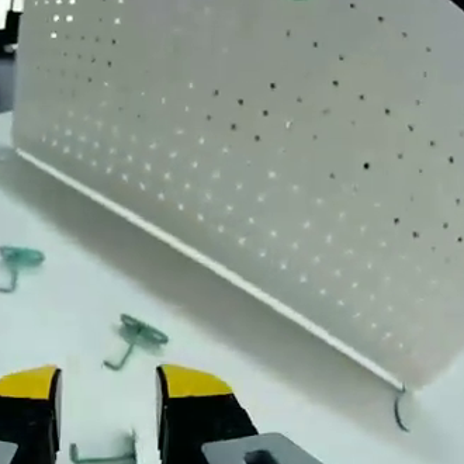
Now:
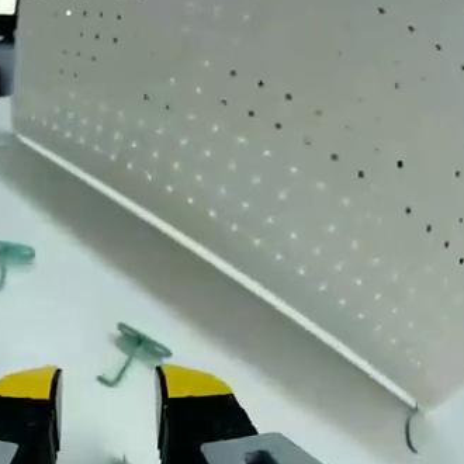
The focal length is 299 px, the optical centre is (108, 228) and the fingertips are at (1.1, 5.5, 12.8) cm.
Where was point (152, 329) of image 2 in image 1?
[150, 319]
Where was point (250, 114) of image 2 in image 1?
[233, 128]
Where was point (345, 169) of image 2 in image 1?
[320, 173]
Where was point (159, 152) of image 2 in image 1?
[151, 164]
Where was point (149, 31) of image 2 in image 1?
[141, 53]
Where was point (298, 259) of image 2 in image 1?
[279, 254]
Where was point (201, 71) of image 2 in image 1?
[188, 90]
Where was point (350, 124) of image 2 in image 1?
[323, 134]
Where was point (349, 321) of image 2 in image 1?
[330, 309]
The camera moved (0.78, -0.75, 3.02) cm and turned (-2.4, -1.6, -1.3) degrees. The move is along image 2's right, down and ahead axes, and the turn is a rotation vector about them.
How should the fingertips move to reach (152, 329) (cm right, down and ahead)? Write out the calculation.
Same point in image 1: (150, 319)
Lens distortion: small
Corrected for the turn = (150, 319) rotated by (2.4, 1.6, 1.3) degrees = (156, 307)
Shift in y = 307 - 329 = -22 px
Pixels from centre = 307 - 228 = 79 px
Depth = (focal length * move down - pixels from centre * move ahead) / shift = (299 * (-0.75) - 79 * 3.02) / (-22) = (-224.25 - 238.58) / (-22) = -462.83 / (-22) = 21.0 cm
Right of the camera ≈ 3.3 cm
Down from the camera ≈ 7.4 cm
From the fingertips = (right, down, depth) - fingertips = (3.3, 7.4, 21.0) - (1.1, 5.5, 12.8) = (2.2, 1.9, 8.2) cm
Between the fingers? no
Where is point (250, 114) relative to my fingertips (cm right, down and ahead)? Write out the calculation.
Same point in image 1: (233, 128)
Lens distortion: too large to triangulate
Estimated depth ≈ 21.0 cm
Right of the camera ≈ 11.6 cm
Down from the camera ≈ -9.3 cm
From the fingertips = (right, down, depth) - fingertips = (11.6, -9.3, 21.0) - (1.1, 5.5, 12.8) = (10.5, -14.8, 8.2) cm
Between the fingers? no
